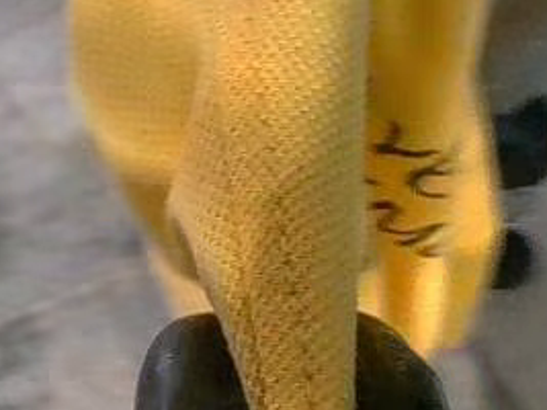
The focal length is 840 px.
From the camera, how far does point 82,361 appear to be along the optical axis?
82.2 centimetres

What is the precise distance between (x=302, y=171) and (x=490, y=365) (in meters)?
0.789

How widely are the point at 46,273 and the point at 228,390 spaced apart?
823mm

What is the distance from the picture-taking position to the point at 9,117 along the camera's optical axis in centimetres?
90.9

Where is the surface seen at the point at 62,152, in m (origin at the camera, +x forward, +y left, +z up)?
(0.897, 0.228, 0.055)

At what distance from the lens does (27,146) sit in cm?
89.9

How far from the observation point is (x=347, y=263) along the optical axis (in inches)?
2.74

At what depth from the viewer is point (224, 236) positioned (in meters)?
0.069

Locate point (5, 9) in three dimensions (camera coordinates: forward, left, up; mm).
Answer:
(951, 303, 218)

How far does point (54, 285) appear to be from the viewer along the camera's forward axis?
849 millimetres

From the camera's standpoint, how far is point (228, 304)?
0.068 meters

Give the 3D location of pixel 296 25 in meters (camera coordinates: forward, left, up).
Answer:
(0.074, -0.002, 0.015)

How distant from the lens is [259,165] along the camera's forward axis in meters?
0.069

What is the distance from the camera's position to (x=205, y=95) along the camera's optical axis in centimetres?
7.5
